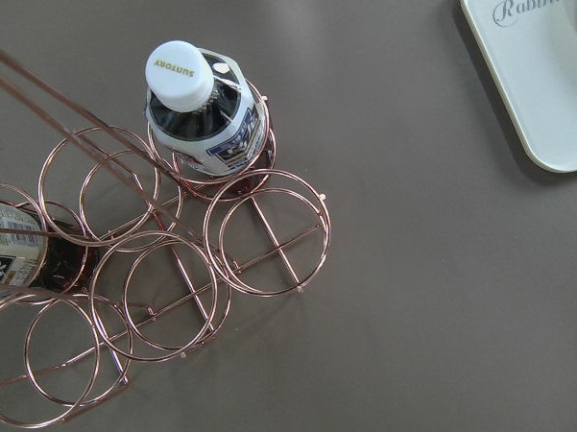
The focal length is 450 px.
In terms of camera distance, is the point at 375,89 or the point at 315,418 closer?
the point at 315,418

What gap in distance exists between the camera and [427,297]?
40.2 centimetres

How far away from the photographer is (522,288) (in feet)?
1.314

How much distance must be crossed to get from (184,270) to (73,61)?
0.245 m

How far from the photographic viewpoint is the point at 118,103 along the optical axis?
17.52 inches

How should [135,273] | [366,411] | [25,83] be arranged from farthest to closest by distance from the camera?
1. [25,83]
2. [135,273]
3. [366,411]

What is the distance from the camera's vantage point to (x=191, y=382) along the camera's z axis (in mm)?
395

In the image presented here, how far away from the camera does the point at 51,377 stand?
1.313ft

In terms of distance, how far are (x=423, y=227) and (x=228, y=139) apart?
232mm

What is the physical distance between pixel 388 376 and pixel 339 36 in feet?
1.080

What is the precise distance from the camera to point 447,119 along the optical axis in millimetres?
430

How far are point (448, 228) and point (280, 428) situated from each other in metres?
0.233

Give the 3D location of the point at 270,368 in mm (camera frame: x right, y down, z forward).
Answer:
(-16, 135, 395)

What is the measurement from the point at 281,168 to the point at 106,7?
0.254 m

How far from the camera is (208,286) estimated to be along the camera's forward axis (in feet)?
1.337

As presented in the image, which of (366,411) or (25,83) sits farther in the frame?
(25,83)

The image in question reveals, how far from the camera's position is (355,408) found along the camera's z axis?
1.269ft

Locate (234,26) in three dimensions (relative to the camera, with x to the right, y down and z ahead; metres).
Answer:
(-0.055, -0.193, 0.455)

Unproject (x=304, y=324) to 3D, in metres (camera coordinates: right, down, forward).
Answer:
(0.015, 0.098, 0.401)

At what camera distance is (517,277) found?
0.402 meters

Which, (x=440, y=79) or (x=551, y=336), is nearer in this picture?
(x=551, y=336)

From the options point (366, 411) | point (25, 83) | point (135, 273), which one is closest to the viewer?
point (366, 411)

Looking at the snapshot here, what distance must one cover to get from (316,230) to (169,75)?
233 millimetres
